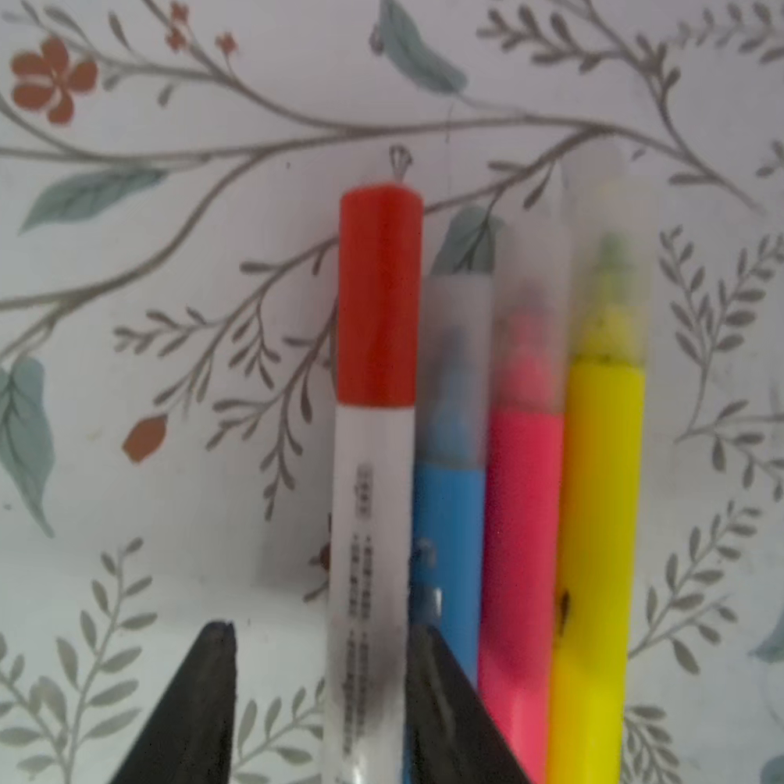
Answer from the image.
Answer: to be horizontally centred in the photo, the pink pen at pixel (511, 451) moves left.
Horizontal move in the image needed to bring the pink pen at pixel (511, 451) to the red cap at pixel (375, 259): left.
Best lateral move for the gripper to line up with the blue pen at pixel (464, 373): right.
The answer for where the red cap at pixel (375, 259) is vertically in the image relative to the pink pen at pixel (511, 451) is up.
